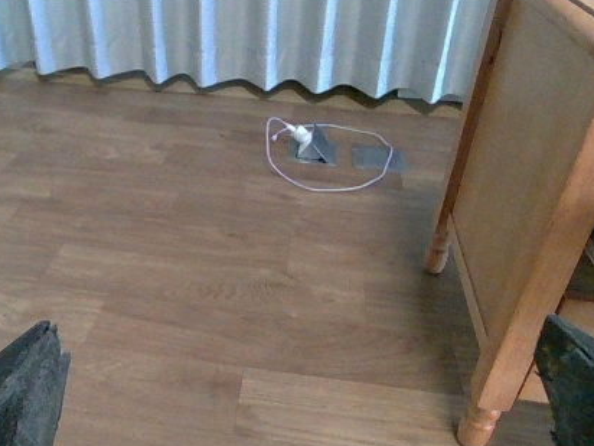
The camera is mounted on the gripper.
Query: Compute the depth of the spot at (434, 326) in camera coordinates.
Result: 94.1 cm.
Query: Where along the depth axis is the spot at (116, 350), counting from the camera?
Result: 82.6 cm.
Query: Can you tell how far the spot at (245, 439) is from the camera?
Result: 72.0 cm.
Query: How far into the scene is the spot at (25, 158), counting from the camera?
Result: 126.9 cm.
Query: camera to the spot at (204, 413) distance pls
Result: 74.8 cm.
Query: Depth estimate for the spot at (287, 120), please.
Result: 157.6 cm.
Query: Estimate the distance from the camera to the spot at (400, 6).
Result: 155.7 cm.
